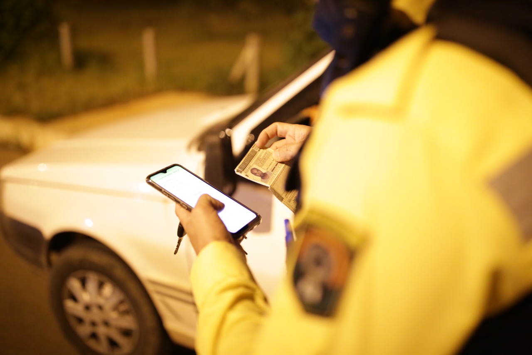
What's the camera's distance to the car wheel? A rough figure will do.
Around 2.5 m.
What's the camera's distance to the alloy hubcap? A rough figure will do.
Around 2.6 m.
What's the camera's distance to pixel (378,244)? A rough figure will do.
Around 1.2 m.
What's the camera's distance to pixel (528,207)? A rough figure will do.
Around 1.2 m.
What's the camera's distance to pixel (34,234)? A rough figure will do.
Around 2.6 m.
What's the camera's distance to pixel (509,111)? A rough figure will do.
Around 1.2 m.
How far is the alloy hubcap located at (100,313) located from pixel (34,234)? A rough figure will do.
Around 0.4 m.
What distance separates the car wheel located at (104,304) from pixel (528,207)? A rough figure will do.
Around 1.8 m.
